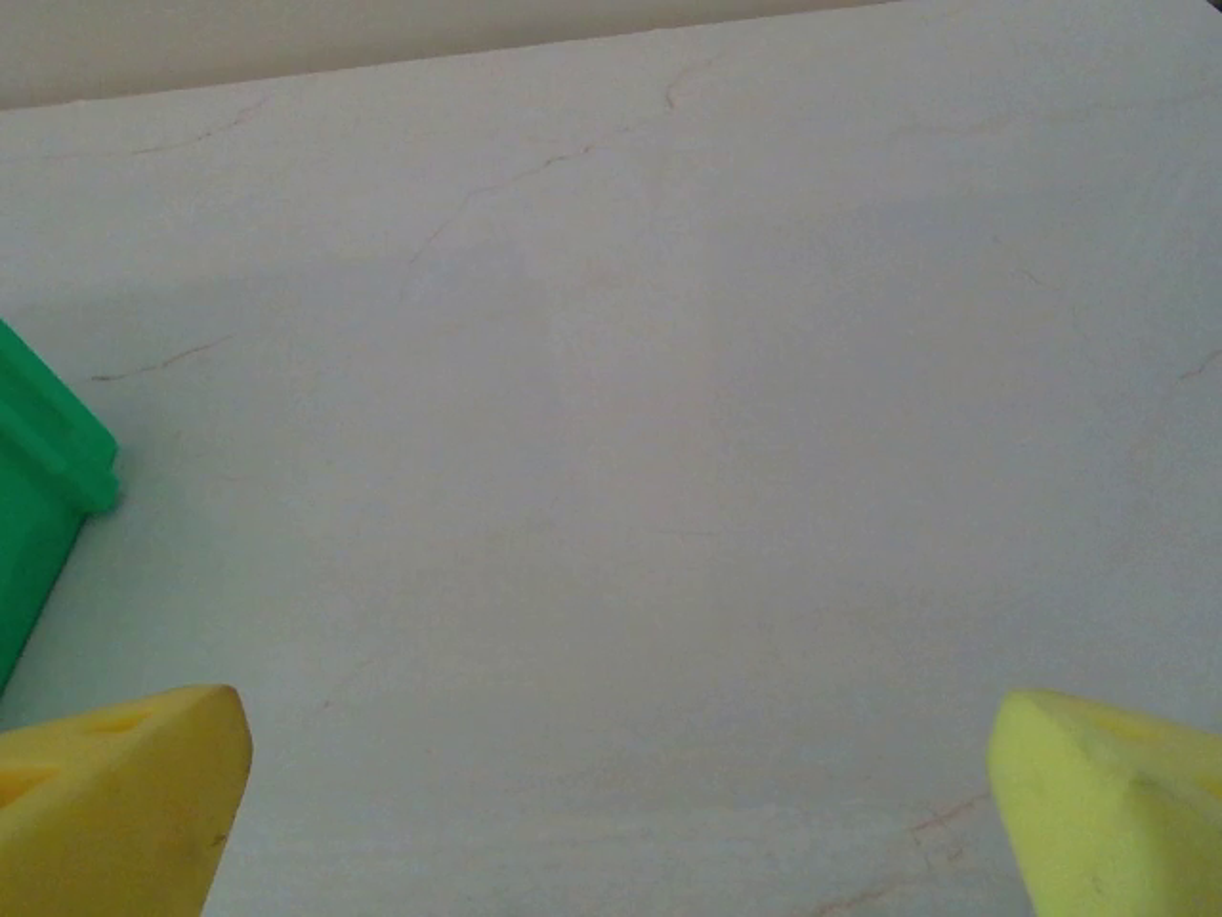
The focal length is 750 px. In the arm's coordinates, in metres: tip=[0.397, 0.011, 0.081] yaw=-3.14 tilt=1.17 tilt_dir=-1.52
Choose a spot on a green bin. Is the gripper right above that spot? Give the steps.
Green bin: at (39, 514)
Where the gripper would land: (653, 853)
Gap right in the image ≈ -0.161 m
Gap up in the image ≈ 0.079 m
Image right, in the arm's axes = (cos(yaw), sin(yaw)) = (cos(-3.14), sin(-3.14)) = (-1.000, -0.002)
Image up, in the arm's axes = (-sin(yaw), cos(yaw)) = (0.002, -1.000)
Move = gap right × image right + gap up × image up = -0.161 × (-1.000, -0.002) + 0.079 × (0.002, -1.000) = (0.161, -0.079) m
Target = tip + move = (0.397, 0.011) + (0.161, -0.079) = (0.558, -0.068) m
Length of the move = √(0.161² + (-0.079)²) = 0.179 m
Lined up (within 0.02 m)? 0.179 ≥ 0.02, so no
